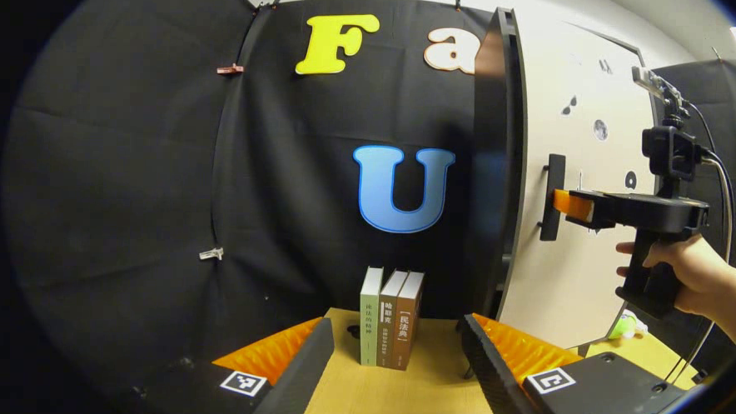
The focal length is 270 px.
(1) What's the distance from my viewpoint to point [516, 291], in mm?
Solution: 428 mm from the camera.
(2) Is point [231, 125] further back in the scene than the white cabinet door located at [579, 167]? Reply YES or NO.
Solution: YES
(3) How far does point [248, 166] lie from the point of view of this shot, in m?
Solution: Point [248, 166] sits about 0.829 m away.
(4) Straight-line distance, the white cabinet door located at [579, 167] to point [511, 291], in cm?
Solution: It's about 29.5 cm.
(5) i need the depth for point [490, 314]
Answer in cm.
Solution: I'd estimate 43.5 cm.
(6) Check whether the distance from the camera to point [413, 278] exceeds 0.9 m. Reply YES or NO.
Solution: NO
